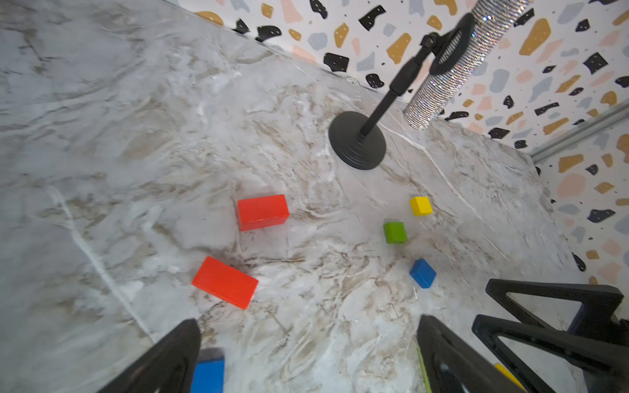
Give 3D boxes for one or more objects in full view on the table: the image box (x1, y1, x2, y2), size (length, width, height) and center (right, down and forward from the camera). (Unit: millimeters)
red rectangular block: [237, 195, 289, 231], [60, 32, 29], [-68, 22, 284] mm
blue block: [410, 259, 436, 289], [34, 29, 15], [165, 114, 342] mm
green cube: [384, 222, 407, 244], [30, 29, 16], [128, 56, 356] mm

